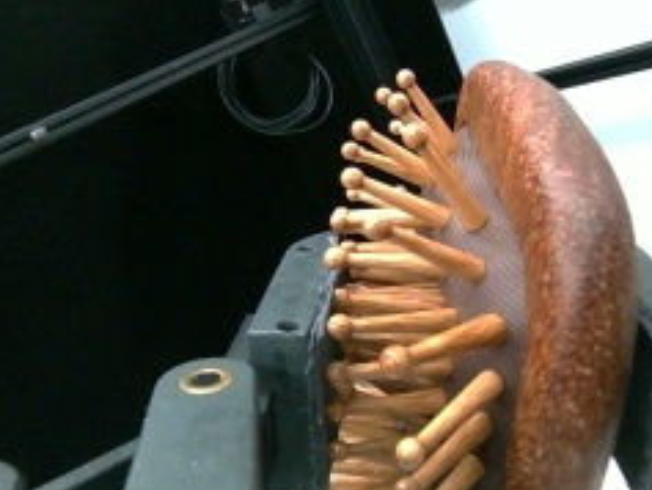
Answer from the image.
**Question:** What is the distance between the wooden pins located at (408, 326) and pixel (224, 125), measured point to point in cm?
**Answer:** approx 132 cm

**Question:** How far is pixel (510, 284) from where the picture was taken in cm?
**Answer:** Its depth is about 8 cm.

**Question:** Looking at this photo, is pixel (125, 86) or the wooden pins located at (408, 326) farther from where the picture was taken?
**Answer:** Probably pixel (125, 86).

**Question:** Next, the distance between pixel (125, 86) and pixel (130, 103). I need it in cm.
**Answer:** Just about 3 cm.

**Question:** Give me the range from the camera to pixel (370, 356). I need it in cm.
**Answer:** Maybe 9 cm.

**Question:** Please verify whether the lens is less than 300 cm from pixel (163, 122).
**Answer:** Yes

